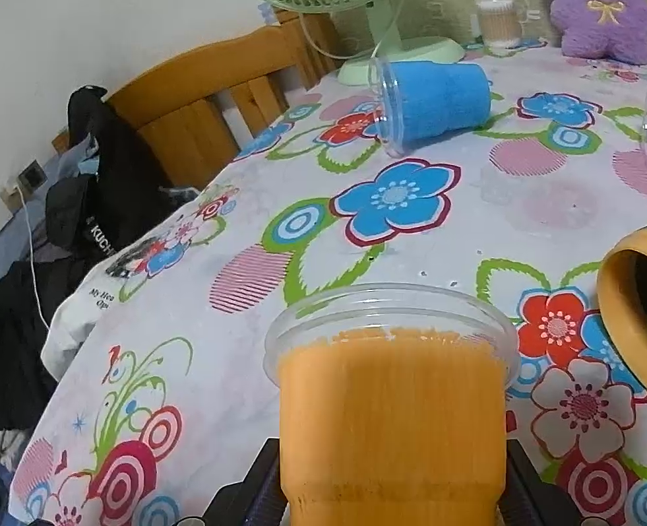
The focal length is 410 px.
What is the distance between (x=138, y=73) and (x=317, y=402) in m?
0.964

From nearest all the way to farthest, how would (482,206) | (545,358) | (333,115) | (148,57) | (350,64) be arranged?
(545,358) < (482,206) < (333,115) < (350,64) < (148,57)

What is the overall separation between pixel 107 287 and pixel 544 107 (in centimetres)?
52.8

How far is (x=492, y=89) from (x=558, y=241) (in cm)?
24.5

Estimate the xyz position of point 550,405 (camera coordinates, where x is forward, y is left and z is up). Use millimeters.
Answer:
(123, -81, -49)

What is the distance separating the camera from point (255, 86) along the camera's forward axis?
70.4cm

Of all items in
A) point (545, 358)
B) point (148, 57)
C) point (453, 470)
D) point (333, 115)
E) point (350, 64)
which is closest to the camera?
point (453, 470)

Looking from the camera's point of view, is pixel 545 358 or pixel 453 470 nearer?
pixel 453 470

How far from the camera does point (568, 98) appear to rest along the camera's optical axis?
302mm

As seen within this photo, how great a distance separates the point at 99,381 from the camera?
0.793 feet

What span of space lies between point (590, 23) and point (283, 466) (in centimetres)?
52.7

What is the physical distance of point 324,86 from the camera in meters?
0.530

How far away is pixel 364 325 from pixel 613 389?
10.4 centimetres

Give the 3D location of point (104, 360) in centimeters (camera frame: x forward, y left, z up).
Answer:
(25.6, 16.0, -6.1)

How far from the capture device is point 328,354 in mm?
89

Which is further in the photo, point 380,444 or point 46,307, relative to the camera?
point 46,307

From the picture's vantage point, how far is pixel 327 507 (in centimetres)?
7.5

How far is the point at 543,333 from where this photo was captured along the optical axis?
146mm

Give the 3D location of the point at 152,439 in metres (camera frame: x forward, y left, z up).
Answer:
(0.185, 0.093, -0.086)

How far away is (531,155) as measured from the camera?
243mm

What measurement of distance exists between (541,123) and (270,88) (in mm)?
543

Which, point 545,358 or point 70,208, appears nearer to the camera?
point 545,358

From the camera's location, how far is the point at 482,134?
285mm
